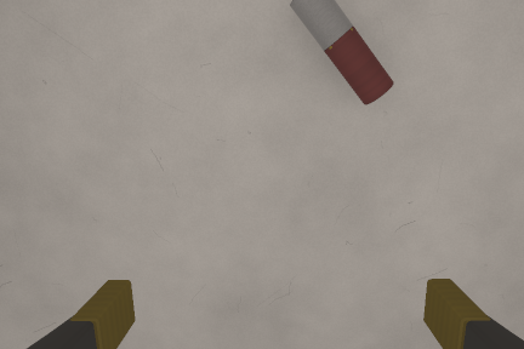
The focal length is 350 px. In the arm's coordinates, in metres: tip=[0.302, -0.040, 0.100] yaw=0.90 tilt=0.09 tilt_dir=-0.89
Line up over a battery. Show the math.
Battery: pixel (341, 41)
Spot straight below the gripper: (280, 217)
Gap right in the image ~ 0.024 m
Gap up in the image ~ 0.078 m
Image right, in the arm's axes = (cos(yaw), sin(yaw)) = (cos(0.90), sin(0.90)) = (0.622, 0.783)
Image up, in the arm's axes = (-sin(yaw), cos(yaw)) = (-0.783, 0.622)
Move = gap right * image right + gap up * image up = 0.024 * (0.622, 0.783) + 0.078 * (-0.783, 0.622) = (-0.046, 0.067) m
New position = tip + move = (0.302, -0.040) + (-0.046, 0.067) = (0.256, 0.027) m
Distance to move = sqrt((-0.046)**2 + 0.067**2) = 0.081 m
Lined up before the move (within 0.02 m)? 0.081 >= 0.02, so no
